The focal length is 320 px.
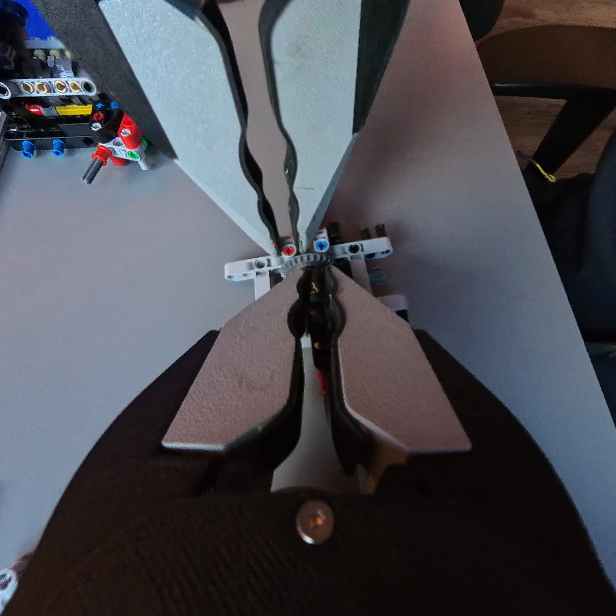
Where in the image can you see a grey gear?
(305,260)

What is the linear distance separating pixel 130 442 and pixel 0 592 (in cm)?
11.2

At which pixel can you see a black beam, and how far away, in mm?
[317,303], 140 mm

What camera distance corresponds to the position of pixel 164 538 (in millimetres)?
49

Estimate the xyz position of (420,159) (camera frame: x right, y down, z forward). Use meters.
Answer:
(0.078, -0.102, 0.213)

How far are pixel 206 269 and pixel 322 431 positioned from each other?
103 millimetres

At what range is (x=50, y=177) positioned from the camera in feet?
0.609

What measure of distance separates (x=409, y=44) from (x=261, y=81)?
13.4 centimetres

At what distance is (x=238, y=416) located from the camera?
0.234 feet

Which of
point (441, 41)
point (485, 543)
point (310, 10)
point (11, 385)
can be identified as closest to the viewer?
point (485, 543)

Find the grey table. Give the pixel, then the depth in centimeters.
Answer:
[105, 290], 16.5 centimeters

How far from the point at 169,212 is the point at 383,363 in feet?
0.518

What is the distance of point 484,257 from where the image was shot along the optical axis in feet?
0.622

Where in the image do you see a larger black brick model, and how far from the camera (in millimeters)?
(44, 95), 170 millimeters

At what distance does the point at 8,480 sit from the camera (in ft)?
0.441

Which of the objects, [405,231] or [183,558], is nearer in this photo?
[183,558]

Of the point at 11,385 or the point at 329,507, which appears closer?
the point at 329,507

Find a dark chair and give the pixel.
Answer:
[582,57]

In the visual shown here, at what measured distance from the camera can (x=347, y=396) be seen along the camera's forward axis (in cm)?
7.4

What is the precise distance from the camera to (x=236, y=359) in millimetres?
86

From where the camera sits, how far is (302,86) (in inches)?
3.67

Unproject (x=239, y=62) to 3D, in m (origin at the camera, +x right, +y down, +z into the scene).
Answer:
(-0.050, -0.182, 0.233)
